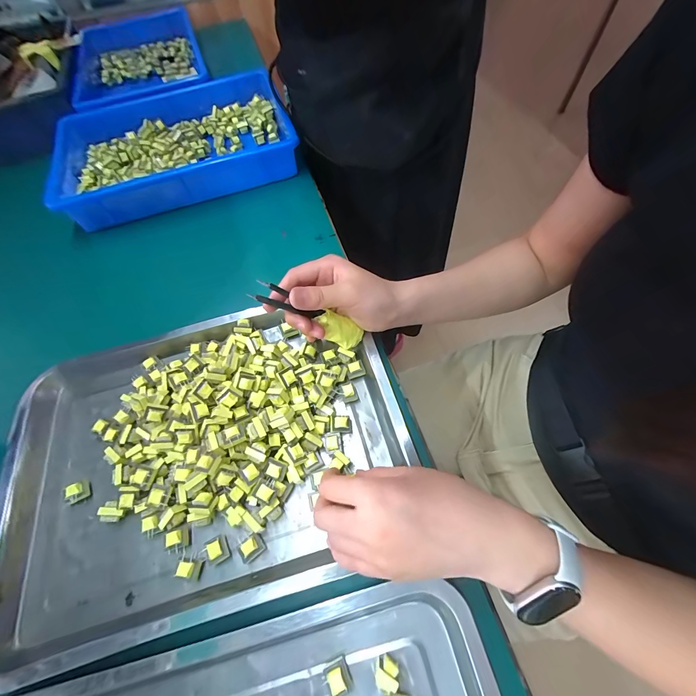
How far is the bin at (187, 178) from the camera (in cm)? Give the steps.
Opposite edges: (43, 197), (296, 133)
True size ≈ 44.0 cm
Apparent size = √((296 - 43)² + (197 - 133)²) = 261 px
Focal length ≈ 320 px
Distance from the camera = focal length · true size / apparent size = 320 · 44.0 / 261 = 53.9 cm
